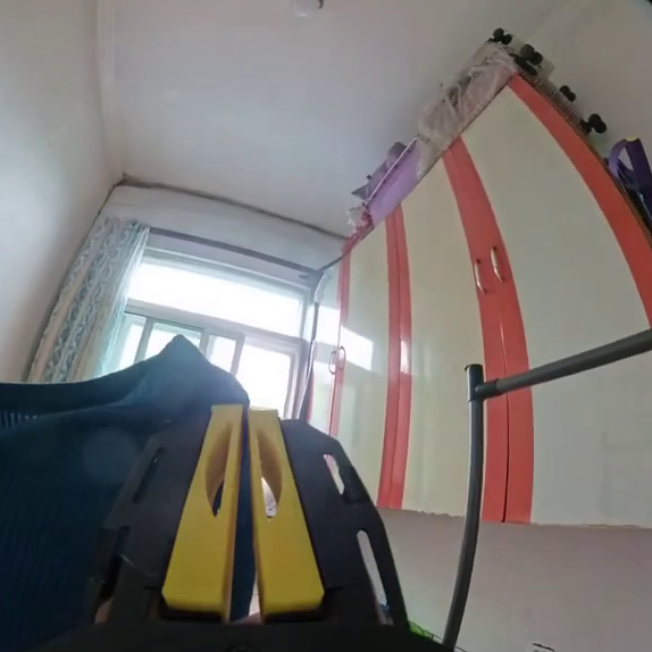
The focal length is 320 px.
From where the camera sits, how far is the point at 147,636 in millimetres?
29

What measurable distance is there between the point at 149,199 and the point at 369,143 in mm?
1755

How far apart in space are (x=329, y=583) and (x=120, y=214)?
9.521ft

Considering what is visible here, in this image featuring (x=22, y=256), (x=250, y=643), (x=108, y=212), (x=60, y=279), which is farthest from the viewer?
(x=108, y=212)

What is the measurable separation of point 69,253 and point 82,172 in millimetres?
610

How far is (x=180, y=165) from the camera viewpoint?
2262 millimetres

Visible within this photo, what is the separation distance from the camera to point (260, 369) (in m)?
2.50

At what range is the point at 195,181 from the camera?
2.42 meters

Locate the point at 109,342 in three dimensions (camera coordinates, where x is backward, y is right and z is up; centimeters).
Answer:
(-183.6, -143.3, -3.9)

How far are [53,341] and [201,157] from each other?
1697 millimetres

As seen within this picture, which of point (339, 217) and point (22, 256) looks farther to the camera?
point (339, 217)

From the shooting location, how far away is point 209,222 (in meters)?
2.50

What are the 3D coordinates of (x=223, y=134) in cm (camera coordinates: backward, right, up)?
(-201.8, -62.4, 137.0)

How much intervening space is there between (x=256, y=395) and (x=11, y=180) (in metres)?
2.16

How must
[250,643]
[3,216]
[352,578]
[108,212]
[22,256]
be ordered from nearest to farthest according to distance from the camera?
[250,643] < [352,578] < [3,216] < [22,256] < [108,212]

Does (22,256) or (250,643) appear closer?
(250,643)

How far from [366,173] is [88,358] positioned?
2239 mm

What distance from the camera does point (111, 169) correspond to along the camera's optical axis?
7.274ft

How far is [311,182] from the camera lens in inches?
92.60

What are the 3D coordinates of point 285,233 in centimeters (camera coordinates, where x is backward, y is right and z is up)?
(-270.3, -31.4, 78.8)

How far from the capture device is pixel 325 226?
2760 millimetres

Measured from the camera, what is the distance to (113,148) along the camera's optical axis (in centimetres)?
203.9

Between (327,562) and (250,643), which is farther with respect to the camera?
(327,562)
